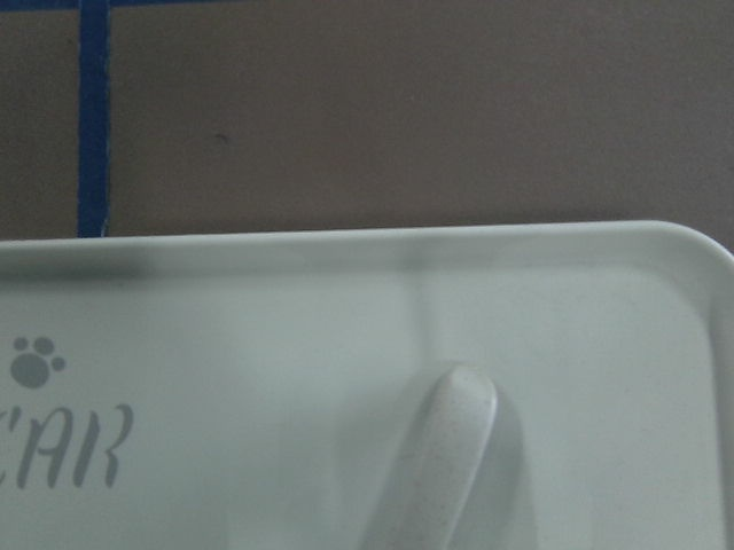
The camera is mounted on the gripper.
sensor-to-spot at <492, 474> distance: 6.2 inches.
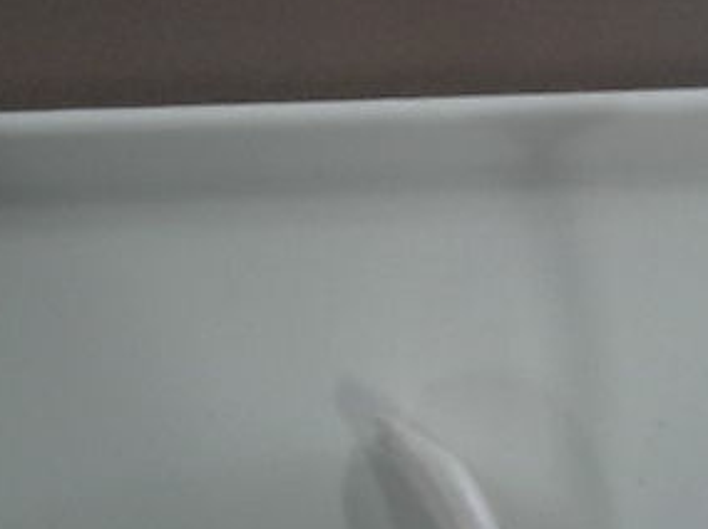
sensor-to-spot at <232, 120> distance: 6.2 inches.
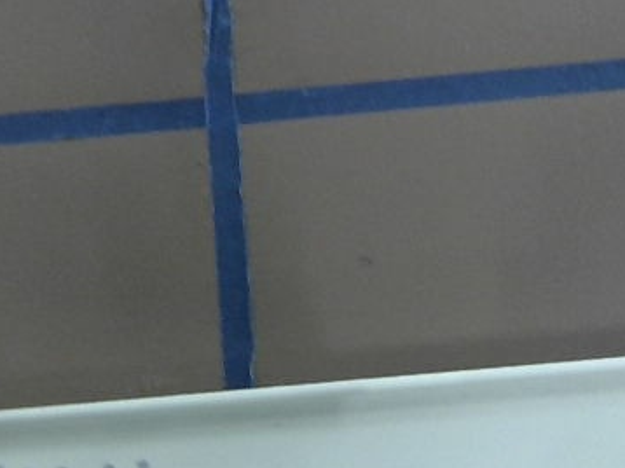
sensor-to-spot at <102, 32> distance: 10.0 inches.
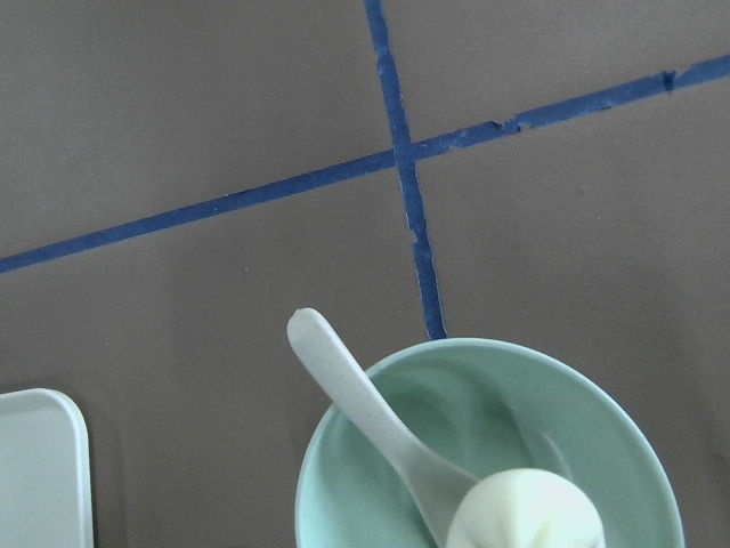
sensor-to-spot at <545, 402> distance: 8.6 inches.
